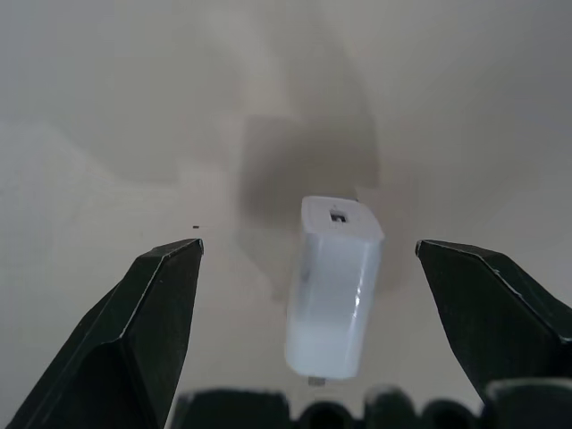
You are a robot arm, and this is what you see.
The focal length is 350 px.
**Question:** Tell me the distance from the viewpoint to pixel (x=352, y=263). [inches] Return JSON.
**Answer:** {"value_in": 3.9}

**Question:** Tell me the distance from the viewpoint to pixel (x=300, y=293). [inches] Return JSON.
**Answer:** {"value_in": 4.1}

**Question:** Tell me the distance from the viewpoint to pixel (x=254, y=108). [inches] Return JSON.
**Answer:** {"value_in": 4.9}

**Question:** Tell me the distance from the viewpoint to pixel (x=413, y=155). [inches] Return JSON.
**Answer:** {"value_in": 5.2}

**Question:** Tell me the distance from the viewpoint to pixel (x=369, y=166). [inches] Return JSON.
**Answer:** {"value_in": 5.2}

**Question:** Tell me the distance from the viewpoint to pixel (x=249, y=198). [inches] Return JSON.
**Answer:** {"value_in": 5.4}

